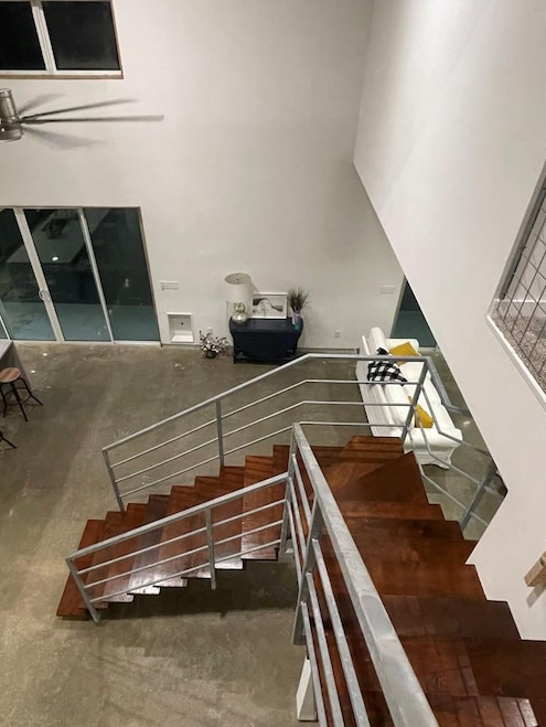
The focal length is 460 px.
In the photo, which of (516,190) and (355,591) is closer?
(355,591)

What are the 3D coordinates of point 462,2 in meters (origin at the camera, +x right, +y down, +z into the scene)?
(0.98, -1.87, 2.59)

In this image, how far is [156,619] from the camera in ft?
11.5

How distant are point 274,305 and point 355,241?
51.0 inches

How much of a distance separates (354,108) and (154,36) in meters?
2.03

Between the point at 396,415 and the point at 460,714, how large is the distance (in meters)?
3.27

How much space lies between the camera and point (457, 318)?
8.23 ft

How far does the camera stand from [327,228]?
220 inches

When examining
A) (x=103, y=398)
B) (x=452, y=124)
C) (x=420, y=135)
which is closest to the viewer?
(x=452, y=124)

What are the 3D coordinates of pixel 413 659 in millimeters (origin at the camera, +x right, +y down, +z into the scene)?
(522, 1109, 1649)

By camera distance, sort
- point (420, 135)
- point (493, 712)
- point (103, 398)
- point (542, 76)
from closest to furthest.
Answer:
point (493, 712) → point (542, 76) → point (420, 135) → point (103, 398)

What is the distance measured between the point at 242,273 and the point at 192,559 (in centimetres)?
372

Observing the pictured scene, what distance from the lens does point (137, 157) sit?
515 cm

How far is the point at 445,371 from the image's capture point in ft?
21.2

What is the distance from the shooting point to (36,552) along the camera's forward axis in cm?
391

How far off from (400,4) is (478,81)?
69.0 inches

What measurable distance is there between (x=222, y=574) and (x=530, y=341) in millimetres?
3056

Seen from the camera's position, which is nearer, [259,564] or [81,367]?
[259,564]

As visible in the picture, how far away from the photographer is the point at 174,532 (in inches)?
143

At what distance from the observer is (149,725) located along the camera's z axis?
291 cm

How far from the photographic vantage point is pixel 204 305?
618 cm

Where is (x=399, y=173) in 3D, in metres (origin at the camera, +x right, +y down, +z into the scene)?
(0.92, -1.38, 3.52)
